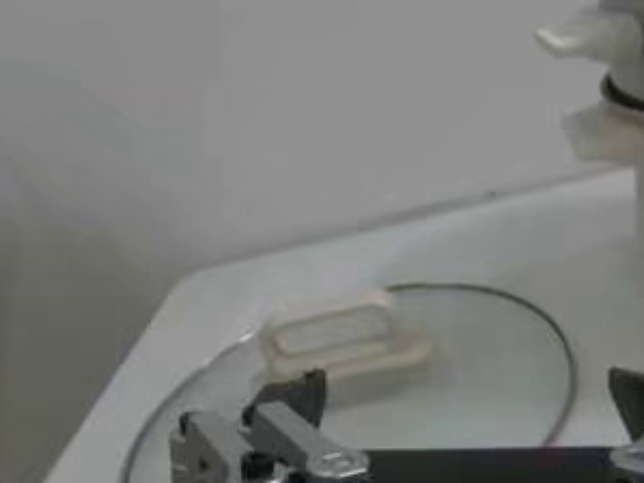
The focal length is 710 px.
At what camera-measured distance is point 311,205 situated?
2.497ft

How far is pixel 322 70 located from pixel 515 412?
0.426 meters

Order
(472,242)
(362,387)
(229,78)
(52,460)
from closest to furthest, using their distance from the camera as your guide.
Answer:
(362,387) < (472,242) < (229,78) < (52,460)

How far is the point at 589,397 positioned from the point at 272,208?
1.477 ft

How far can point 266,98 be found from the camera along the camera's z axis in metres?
0.725

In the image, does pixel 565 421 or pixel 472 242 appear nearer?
pixel 565 421

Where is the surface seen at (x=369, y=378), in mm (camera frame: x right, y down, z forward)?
(33, 90, 475)

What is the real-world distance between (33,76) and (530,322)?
55.1 cm

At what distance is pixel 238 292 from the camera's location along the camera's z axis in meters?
0.700

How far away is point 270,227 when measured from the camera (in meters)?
0.776

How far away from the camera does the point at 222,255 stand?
794 millimetres

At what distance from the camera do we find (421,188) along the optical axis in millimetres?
740

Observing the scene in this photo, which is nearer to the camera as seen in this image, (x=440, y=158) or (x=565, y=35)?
(x=565, y=35)

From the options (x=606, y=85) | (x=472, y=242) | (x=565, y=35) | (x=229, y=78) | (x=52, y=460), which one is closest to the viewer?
(x=565, y=35)

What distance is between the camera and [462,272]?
58.8 centimetres

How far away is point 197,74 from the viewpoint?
0.725 meters

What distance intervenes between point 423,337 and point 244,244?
1.213 feet

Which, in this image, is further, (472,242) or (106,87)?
(106,87)

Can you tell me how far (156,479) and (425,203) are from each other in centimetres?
40.7

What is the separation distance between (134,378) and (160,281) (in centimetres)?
23.6

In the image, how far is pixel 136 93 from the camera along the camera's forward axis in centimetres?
74.1

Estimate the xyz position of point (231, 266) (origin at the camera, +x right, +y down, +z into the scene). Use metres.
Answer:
(-0.092, 0.026, 0.771)

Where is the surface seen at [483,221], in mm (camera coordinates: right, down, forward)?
(158, -20, 678)
